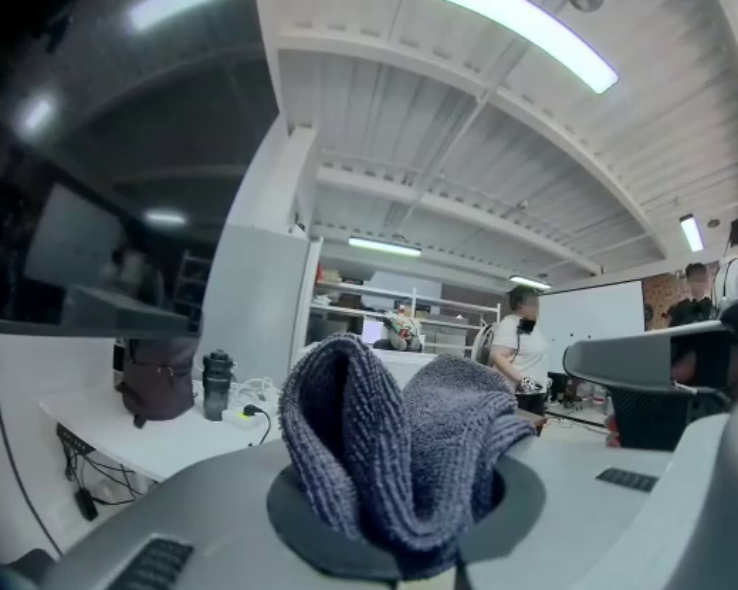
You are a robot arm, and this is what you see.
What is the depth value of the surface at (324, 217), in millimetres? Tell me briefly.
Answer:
In this image, the depth of the surface at (324, 217) is roughly 3650 millimetres.
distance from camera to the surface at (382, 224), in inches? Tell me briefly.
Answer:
The surface at (382, 224) appears at a camera distance of 143.2 inches.
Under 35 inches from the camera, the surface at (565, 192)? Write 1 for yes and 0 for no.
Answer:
0
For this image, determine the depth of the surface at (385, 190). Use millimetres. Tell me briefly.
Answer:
The surface at (385, 190) has a depth from the camera of 2481 millimetres.
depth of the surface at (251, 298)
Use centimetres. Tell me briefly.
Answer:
Seen from the camera, the surface at (251, 298) lies at a depth of 96.0 centimetres.
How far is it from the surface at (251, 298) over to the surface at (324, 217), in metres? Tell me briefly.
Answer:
distance from the surface at (251, 298) to the surface at (324, 217) is roughly 3.022 metres
